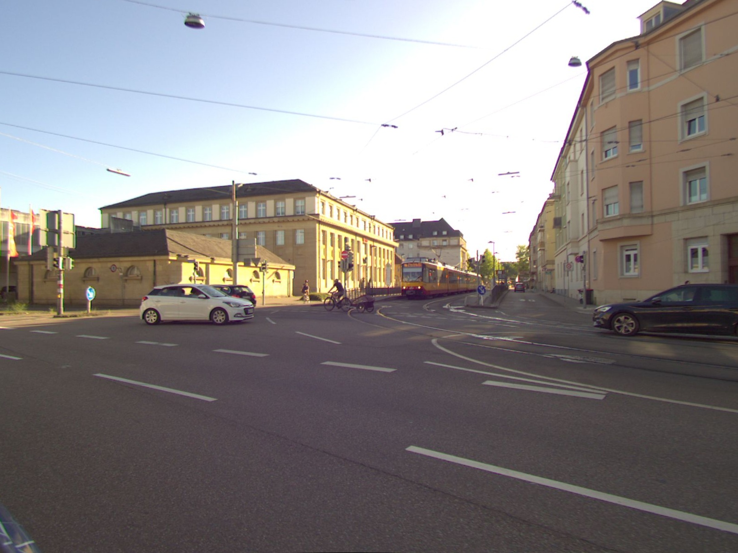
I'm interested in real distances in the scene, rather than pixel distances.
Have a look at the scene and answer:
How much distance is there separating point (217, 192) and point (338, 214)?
1784cm

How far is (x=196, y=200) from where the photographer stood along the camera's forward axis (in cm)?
6441

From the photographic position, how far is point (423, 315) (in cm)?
2032

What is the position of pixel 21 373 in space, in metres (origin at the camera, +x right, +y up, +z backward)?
(-5.89, -1.59, -7.60)

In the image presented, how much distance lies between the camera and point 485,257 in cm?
3012

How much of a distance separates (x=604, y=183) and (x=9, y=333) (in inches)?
1169

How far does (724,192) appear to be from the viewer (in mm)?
22125

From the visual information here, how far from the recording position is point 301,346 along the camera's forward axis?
33.7 ft

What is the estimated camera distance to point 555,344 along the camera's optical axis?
10.6 meters

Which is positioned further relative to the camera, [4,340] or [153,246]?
[153,246]

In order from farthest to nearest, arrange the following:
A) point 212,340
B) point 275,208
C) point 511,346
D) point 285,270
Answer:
1. point 275,208
2. point 285,270
3. point 212,340
4. point 511,346

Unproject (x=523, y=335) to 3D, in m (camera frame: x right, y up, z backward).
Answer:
(4.06, -1.52, -12.29)

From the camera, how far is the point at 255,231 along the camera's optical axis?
2401 inches

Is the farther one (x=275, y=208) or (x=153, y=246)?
(x=275, y=208)

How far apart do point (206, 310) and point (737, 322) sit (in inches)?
596

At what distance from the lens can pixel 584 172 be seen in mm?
36025

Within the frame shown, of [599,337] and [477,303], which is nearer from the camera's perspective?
[599,337]

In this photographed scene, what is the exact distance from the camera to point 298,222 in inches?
2320

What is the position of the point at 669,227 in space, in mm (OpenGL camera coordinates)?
(15748, 2488, -24774)

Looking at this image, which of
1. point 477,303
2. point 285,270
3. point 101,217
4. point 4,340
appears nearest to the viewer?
point 4,340

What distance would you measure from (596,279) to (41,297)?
42724mm

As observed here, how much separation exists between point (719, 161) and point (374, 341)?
21.0 meters

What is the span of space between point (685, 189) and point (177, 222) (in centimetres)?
5990
